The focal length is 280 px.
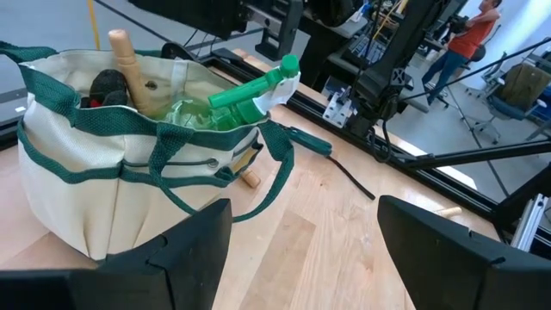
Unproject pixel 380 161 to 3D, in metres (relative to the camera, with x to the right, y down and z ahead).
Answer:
(0.217, 0.008, 0.592)

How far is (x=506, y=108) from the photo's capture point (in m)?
3.79

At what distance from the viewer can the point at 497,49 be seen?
478.2cm

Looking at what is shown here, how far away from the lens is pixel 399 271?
91mm

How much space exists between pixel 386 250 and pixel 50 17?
2.81 metres

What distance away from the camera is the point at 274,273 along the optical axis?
31.1cm

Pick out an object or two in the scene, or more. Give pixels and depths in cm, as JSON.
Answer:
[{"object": "green spray bottle", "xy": [246, 97], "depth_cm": 23.0}, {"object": "dark glove", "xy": [106, 86], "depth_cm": 23.3}, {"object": "wooden handle", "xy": [130, 59], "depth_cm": 24.4}]

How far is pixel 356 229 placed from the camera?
0.42 m

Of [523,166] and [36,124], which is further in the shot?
[523,166]

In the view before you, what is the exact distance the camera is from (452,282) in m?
0.07

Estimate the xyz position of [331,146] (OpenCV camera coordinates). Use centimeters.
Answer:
(10.3, -2.1, 53.4)

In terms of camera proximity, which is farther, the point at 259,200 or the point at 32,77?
the point at 259,200

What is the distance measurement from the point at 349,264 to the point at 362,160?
264mm

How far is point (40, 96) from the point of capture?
191 mm

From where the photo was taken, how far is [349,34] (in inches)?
33.57

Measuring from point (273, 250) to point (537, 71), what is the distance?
15.505 ft

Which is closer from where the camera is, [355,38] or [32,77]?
[32,77]

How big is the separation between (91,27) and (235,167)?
2675 mm
